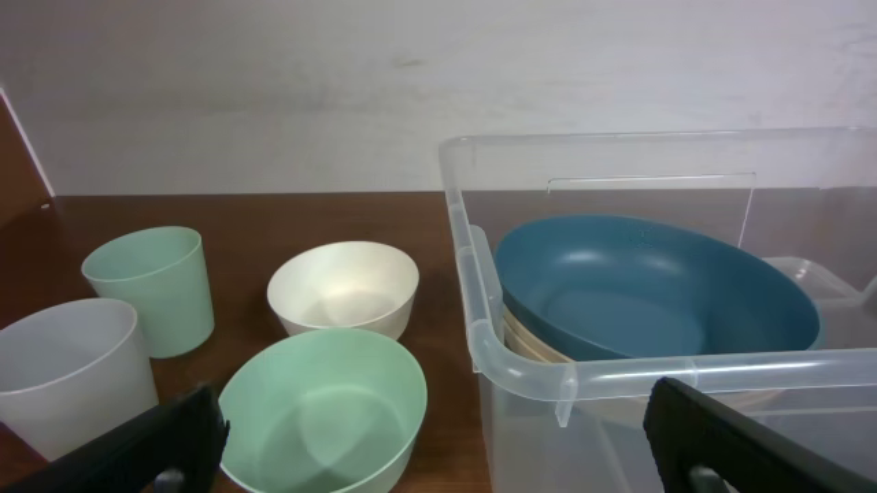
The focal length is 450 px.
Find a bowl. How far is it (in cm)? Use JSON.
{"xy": [346, 286], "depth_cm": 40.3}
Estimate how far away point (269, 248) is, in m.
0.498
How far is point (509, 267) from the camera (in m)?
0.340
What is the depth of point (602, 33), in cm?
53.2
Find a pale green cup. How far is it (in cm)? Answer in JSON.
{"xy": [171, 295], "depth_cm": 31.7}
